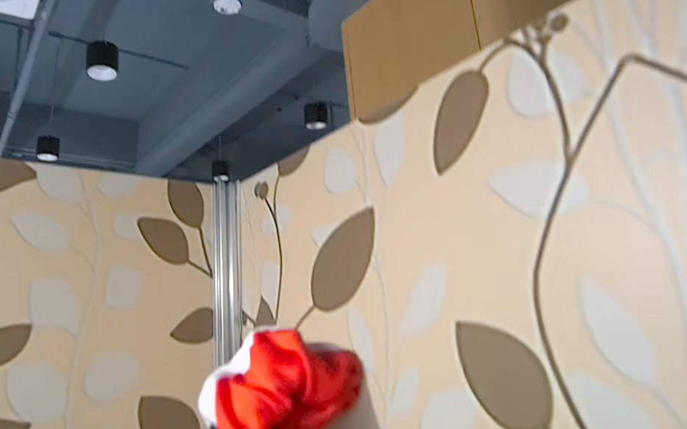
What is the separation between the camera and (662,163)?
1.334 feet

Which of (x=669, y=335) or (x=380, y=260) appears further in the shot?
(x=380, y=260)

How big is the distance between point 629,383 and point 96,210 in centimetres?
69.8

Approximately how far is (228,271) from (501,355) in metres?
0.512

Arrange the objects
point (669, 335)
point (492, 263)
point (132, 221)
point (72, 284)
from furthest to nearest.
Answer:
point (132, 221), point (72, 284), point (492, 263), point (669, 335)

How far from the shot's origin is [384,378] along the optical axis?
603 mm

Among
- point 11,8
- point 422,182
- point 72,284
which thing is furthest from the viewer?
point 11,8

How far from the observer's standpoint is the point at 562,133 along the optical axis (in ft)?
1.508

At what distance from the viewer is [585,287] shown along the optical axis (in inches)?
17.50

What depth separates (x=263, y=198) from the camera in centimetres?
82.8

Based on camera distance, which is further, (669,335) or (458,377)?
(458,377)

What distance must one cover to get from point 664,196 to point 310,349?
0.376m

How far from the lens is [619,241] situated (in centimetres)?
42.7

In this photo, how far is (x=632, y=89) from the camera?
0.421 metres

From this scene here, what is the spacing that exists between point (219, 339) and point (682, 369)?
65.7 cm

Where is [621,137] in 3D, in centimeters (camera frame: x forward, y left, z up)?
(42.6, -20.5, 5.8)

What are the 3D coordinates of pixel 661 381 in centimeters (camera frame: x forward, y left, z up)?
(40.7, -21.0, -10.4)

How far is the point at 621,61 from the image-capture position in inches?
16.78

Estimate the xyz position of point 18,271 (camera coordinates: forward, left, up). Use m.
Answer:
(0.665, 0.476, -0.081)

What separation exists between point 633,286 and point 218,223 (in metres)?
0.640

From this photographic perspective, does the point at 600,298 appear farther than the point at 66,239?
No

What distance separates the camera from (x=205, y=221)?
35.26 inches

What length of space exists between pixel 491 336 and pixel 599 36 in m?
0.257
